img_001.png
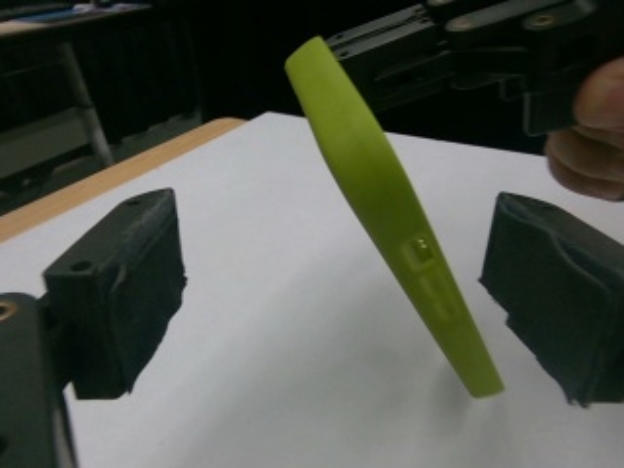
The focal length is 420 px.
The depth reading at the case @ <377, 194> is 111 millimeters.
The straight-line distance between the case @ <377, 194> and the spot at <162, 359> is 195 millimeters.
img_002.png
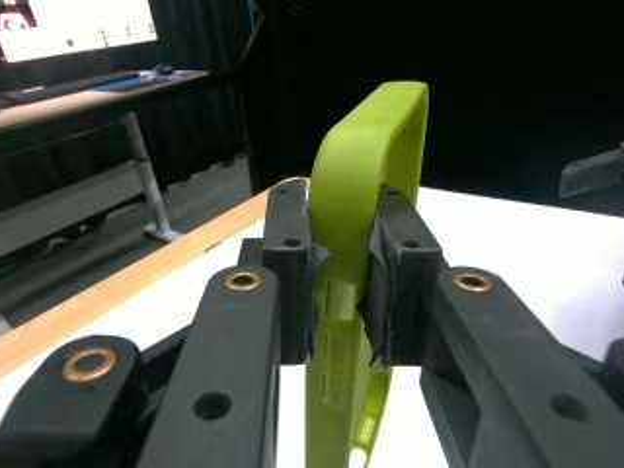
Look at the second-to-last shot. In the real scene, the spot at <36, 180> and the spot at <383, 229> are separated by 2276 millimeters, point to point.
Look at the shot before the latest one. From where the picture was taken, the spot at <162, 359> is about 250 millimeters away.
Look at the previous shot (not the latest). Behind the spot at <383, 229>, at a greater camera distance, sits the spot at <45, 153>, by 1515 millimeters.
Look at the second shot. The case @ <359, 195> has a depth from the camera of 96 millimeters.
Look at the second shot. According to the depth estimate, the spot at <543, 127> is 1057 millimeters from the camera.
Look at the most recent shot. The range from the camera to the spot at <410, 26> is 1186 millimeters.
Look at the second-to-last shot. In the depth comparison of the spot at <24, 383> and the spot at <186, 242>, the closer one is the spot at <24, 383>.
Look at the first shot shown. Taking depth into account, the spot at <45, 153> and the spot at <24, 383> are 1900 millimeters apart.
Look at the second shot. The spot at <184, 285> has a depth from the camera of 461 millimeters.
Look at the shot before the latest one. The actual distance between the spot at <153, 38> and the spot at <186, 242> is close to 2264 millimeters.
